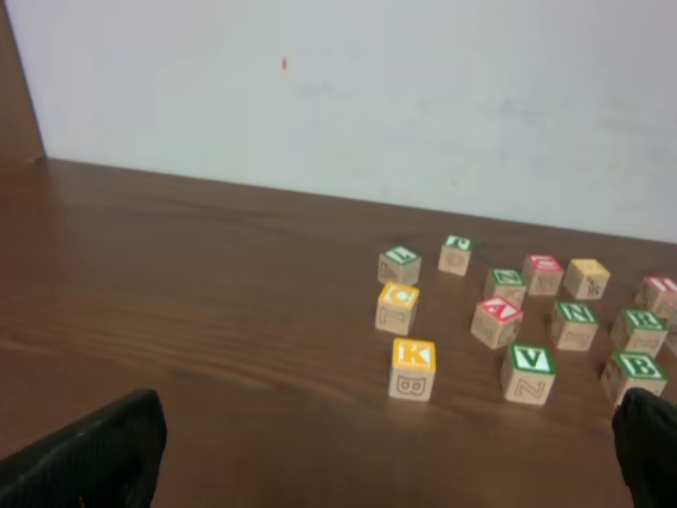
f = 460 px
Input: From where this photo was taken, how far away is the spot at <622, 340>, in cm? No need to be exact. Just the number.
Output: 37
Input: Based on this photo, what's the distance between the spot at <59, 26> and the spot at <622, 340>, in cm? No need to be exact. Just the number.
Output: 73
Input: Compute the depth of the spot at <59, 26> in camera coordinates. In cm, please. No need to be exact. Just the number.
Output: 61
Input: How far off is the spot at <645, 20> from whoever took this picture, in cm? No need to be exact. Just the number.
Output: 46
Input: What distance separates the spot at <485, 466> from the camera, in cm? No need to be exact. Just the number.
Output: 28
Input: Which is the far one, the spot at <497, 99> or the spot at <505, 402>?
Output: spot at <497, 99>
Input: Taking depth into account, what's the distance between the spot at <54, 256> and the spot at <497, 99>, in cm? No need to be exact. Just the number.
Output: 50
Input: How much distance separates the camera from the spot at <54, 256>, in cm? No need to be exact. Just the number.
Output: 47
